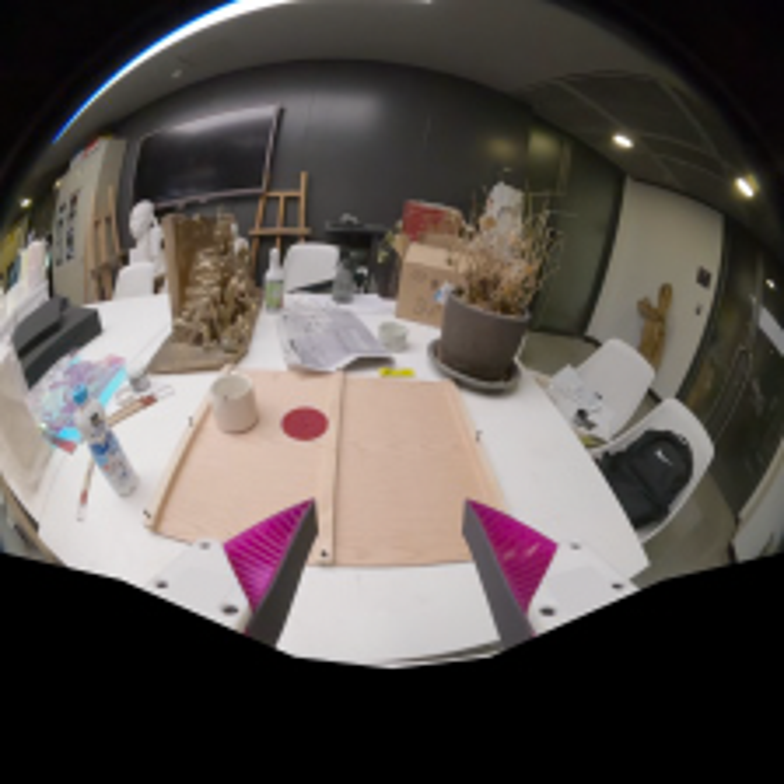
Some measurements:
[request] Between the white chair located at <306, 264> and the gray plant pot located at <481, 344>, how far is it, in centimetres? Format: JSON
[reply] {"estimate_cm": 146.5}
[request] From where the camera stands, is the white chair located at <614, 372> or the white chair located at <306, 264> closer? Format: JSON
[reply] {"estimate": "white chair located at <614, 372>"}
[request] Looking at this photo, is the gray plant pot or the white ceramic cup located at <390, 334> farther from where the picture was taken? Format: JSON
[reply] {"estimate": "white ceramic cup"}
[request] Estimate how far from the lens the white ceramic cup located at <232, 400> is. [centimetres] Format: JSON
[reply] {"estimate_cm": 47.5}
